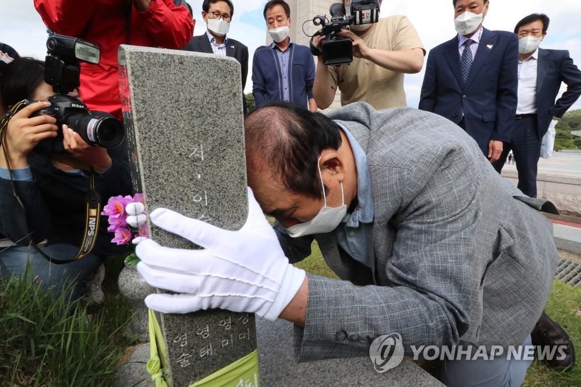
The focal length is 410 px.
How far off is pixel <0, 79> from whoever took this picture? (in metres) 1.032
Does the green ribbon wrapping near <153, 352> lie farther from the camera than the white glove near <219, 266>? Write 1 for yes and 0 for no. 1
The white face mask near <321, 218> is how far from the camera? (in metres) 0.730
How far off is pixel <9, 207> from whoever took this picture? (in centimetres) 90.8
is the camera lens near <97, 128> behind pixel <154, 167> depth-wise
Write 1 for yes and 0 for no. 1
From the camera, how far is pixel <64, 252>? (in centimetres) 108.2
